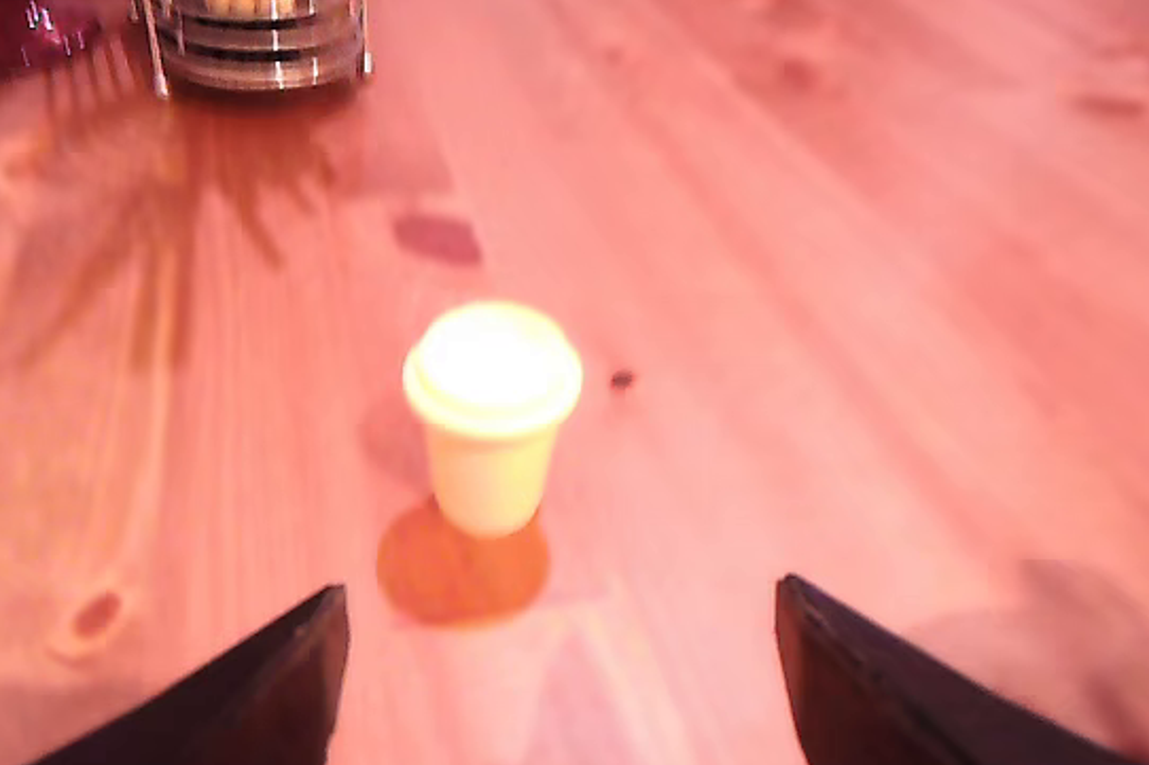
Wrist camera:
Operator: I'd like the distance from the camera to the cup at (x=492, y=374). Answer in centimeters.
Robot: 19.0 cm
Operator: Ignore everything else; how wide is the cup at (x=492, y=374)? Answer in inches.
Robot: 1.3 in
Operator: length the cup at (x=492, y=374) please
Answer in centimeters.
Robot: 4.9 cm
